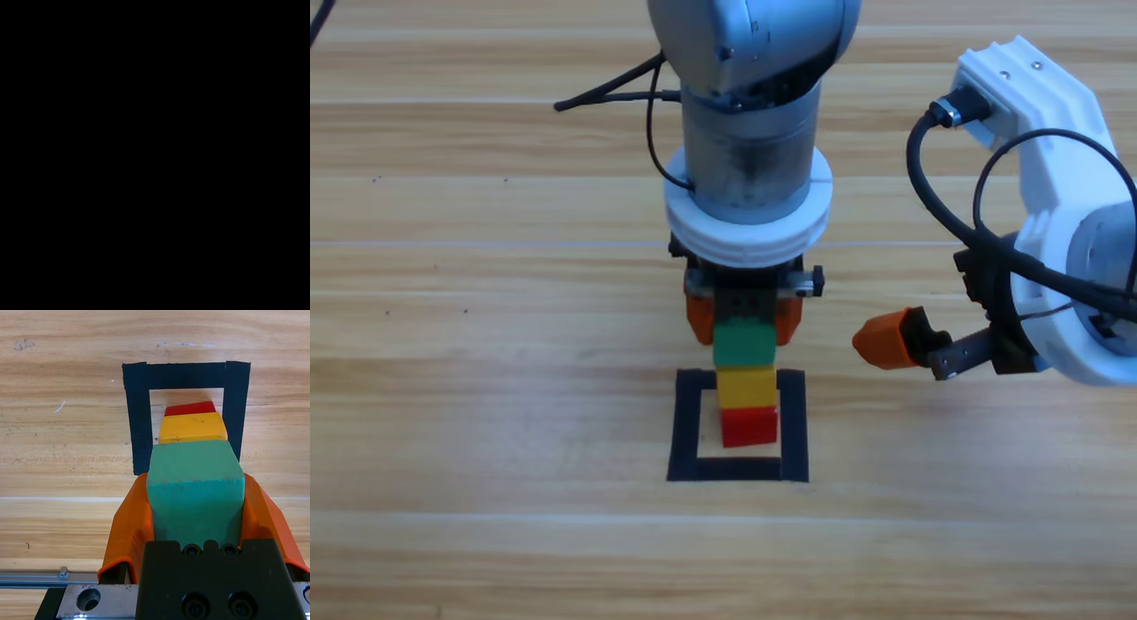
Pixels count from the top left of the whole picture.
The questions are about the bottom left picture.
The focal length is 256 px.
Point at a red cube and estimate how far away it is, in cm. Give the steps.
Location: (191, 408)
Endpoints: (166, 410), (214, 406)
Size in pixels = √((214 − 166)² + (410 − 406)²) = 48 px
Physical size ≈ 4.0 cm
Depth = focal length × physical size ÷ size in pixels = 256 × 4.0 ÷ 48 = 21.3 cm
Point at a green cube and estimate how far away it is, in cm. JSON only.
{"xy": [195, 497], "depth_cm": 11.0}
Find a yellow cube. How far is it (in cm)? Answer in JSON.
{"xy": [191, 428], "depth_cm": 15.2}
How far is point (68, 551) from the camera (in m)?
0.305
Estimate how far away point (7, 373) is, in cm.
20.9
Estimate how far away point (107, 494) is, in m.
0.264
